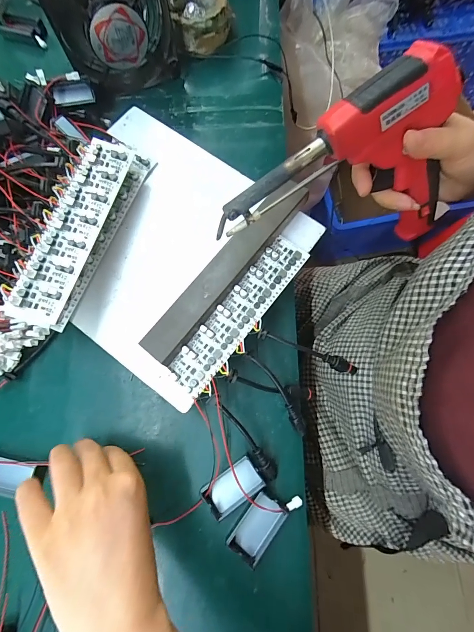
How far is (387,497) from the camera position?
13.31 inches

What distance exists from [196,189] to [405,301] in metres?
0.23

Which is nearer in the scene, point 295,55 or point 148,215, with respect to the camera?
point 148,215

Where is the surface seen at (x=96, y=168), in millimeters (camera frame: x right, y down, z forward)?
(-127, -133, 277)

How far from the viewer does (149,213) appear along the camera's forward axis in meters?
0.32

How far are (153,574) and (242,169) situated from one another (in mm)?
388

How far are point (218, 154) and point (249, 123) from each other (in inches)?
2.21

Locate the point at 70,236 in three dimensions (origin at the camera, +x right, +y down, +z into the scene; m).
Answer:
(-0.141, -0.067, 0.259)

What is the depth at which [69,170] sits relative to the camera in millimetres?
273

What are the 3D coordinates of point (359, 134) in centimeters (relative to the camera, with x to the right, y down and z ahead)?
(8.4, -12.3, 20.9)

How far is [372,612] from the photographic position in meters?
0.87

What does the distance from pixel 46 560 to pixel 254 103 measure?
47.6cm

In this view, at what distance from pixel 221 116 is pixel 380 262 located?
0.29 metres

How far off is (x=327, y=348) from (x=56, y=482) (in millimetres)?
307

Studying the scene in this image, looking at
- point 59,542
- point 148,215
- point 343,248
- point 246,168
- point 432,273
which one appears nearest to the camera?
point 59,542

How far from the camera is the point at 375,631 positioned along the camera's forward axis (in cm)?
84.5

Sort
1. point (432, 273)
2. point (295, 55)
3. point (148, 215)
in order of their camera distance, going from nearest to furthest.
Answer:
1. point (432, 273)
2. point (148, 215)
3. point (295, 55)

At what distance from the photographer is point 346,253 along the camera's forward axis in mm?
1000

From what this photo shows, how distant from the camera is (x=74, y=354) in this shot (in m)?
0.31

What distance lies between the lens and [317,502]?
375mm

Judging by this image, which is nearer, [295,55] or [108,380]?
[108,380]

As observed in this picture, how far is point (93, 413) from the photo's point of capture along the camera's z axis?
0.30 m

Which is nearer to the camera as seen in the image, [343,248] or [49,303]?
[49,303]
